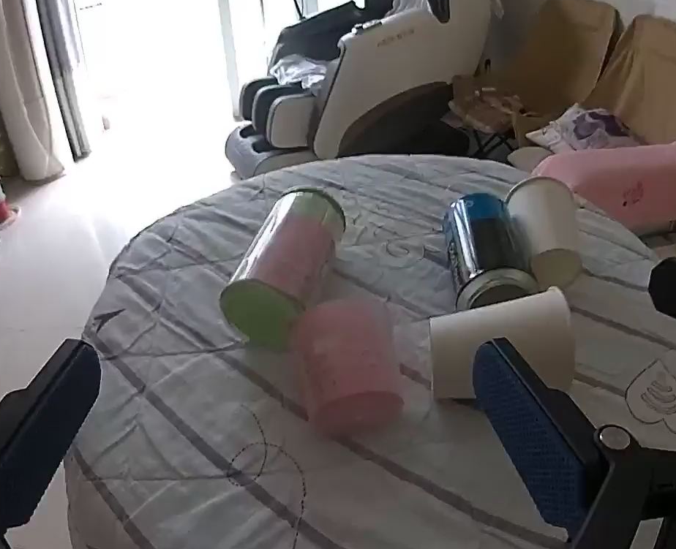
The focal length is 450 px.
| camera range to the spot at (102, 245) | 5 feet. |
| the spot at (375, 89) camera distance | 6 feet. |
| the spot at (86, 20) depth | 8 feet. |
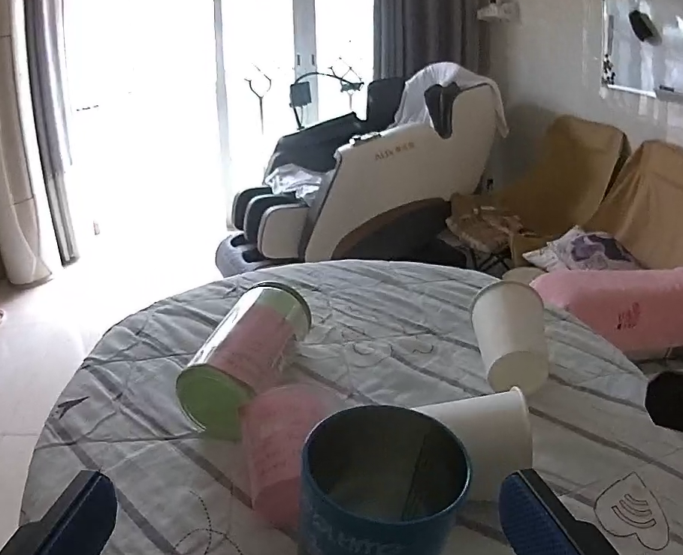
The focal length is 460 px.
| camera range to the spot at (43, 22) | 6 feet. |
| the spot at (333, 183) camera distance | 6 feet. |
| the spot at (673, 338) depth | 3 feet. |
